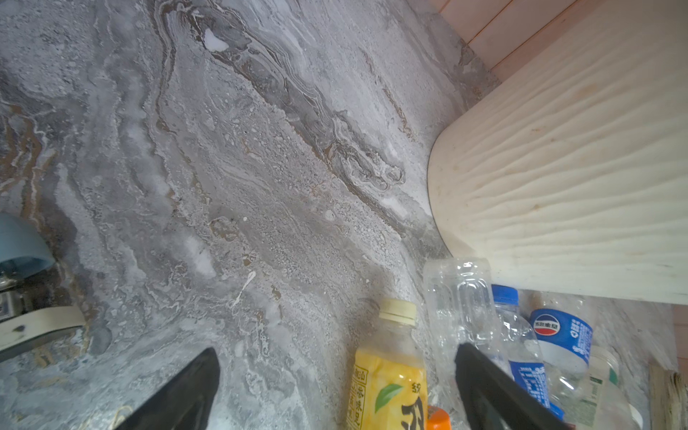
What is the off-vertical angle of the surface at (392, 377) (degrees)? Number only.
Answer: 48
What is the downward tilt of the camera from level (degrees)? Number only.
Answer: 60
